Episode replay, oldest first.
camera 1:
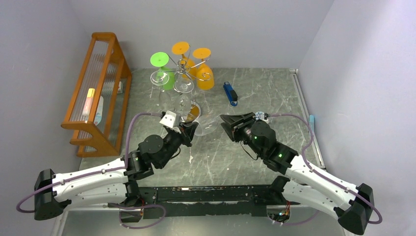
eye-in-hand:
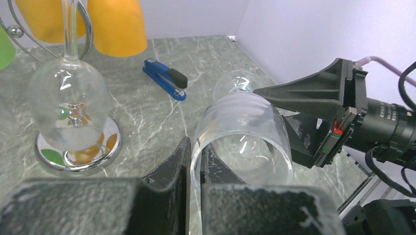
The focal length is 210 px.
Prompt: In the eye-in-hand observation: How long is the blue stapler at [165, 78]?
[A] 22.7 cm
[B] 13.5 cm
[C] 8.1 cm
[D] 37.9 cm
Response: B

